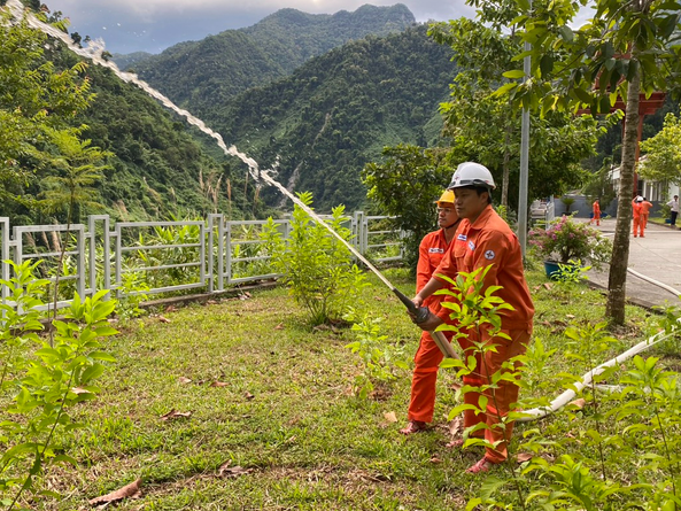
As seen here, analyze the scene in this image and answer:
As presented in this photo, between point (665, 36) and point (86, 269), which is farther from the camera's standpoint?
point (86, 269)

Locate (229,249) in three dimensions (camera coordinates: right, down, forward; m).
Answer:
(-2.04, -0.11, 9.97)

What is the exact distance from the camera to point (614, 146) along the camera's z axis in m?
48.8

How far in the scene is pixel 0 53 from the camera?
9168mm

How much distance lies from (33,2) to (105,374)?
2092 centimetres

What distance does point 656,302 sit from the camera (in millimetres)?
9049

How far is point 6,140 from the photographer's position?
8.41m

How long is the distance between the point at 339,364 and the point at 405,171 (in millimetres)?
7067

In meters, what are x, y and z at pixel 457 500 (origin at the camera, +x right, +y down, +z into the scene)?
(0.66, 1.38, 3.12)

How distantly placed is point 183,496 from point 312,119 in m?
39.3

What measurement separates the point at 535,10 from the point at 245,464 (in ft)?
10.2

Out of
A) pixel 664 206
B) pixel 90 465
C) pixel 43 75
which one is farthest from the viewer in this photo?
pixel 664 206

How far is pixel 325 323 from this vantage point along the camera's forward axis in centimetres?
738

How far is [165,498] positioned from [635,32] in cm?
324

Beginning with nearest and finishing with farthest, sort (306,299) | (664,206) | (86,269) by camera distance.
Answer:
(306,299) < (86,269) < (664,206)

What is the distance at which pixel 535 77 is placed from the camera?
2.75 m

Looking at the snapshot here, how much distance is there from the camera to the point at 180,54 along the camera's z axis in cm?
5164

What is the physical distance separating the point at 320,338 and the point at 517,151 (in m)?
8.33

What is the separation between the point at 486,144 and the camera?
14.1 meters

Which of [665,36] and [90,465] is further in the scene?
[90,465]

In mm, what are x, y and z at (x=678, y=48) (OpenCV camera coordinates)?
(1498, -919, 2469)

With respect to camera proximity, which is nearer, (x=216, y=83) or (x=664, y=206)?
(x=664, y=206)

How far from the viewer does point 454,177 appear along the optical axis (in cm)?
377
